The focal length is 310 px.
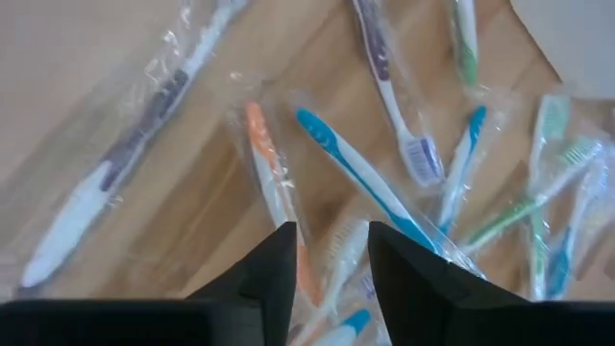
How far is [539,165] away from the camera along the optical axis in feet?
0.732

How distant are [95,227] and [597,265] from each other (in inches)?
14.58

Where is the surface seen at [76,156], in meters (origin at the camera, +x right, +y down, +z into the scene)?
(-0.100, -0.009, 0.132)

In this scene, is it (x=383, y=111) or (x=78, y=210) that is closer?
(x=78, y=210)

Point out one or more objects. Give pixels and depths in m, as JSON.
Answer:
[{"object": "orange toothbrush", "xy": [274, 178], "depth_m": 0.161}]

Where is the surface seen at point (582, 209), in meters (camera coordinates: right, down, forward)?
(0.210, 0.025, 0.236)

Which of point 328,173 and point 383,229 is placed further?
point 328,173

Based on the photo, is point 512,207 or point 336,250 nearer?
point 336,250

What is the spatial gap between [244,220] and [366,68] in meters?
0.105

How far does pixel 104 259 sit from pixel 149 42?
9.9 centimetres

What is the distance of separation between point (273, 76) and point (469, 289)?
0.128 metres

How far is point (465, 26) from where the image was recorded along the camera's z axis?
0.185 m

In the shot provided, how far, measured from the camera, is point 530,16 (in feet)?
0.661

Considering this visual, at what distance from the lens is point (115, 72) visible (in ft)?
0.434

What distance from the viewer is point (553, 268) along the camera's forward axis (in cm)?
23.6

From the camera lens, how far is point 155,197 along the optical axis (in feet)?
0.473

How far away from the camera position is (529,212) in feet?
0.726

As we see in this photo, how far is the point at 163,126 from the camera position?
0.464 feet
